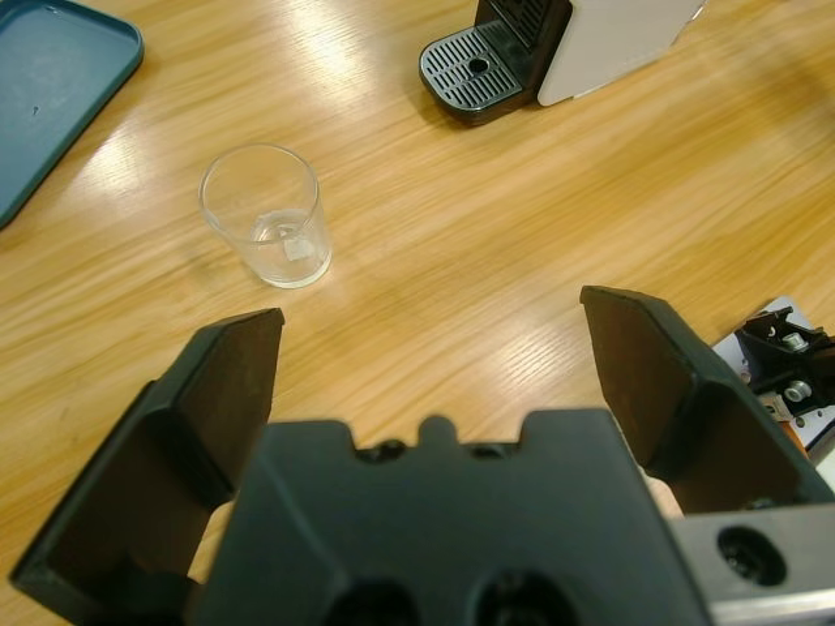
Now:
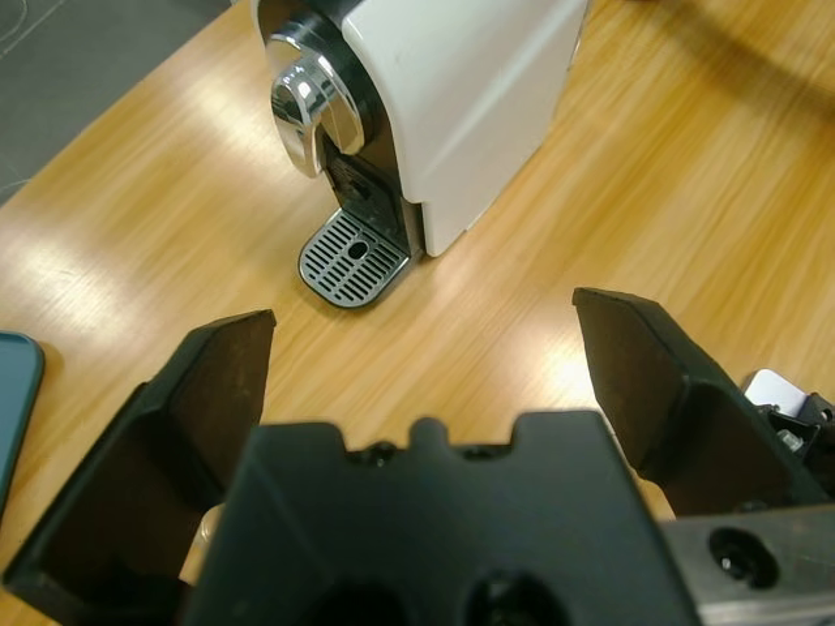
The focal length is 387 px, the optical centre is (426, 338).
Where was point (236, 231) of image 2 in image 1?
[363, 19]
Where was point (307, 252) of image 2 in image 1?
[431, 49]
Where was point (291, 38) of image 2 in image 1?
out of view
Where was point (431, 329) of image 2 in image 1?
[516, 165]
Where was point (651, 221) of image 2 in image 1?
[729, 155]
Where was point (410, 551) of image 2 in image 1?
on the gripper
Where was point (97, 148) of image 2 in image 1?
out of view
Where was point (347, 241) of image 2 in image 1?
[471, 55]
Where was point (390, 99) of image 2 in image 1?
out of view
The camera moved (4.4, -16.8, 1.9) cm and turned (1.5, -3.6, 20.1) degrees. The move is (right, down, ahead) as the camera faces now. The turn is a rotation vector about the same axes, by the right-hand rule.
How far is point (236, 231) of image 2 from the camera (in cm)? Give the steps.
Match in image 1: (363, 19)
Lens distortion: small
Without the rotation = (363, 19) rotated by (-1.5, 3.6, -20.1) degrees = (288, 76)
Parallax in y = 76 − 231 = -155 px
Pixels from centre = 76 − 338 = -262 px
Depth = (focal length × move down − pixels from centre × move ahead) ÷ parallax = (387 × (-16.8) − (-262) × 1.9) ÷ (-155) = (-6501.6 − (-497.8)) ÷ (-155) = -6003.8 ÷ (-155) = 38.7 cm
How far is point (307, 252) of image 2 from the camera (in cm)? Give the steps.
Match in image 1: (431, 49)
Lens distortion: small
Without the rotation = (431, 49) rotated by (-1.5, 3.6, -20.1) degrees = (359, 77)
Parallax in y = 77 − 252 = -175 px
Pixels from centre = 77 − 338 = -261 px
Depth = (focal length × move down − pixels from centre × move ahead) ÷ parallax = (387 × (-16.8) − (-261) × 1.9) ÷ (-175) = (-6501.6 − (-495.9)) ÷ (-175) = -6005.7 ÷ (-175) = 34.3 cm
